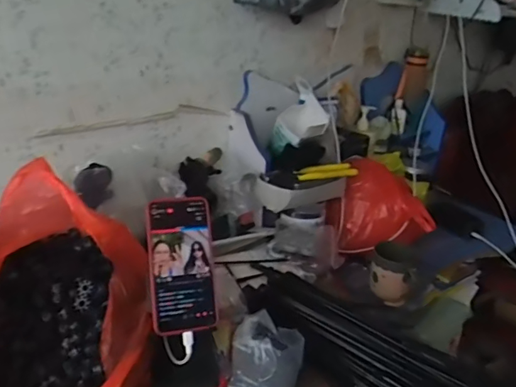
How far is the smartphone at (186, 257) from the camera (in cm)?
58.4
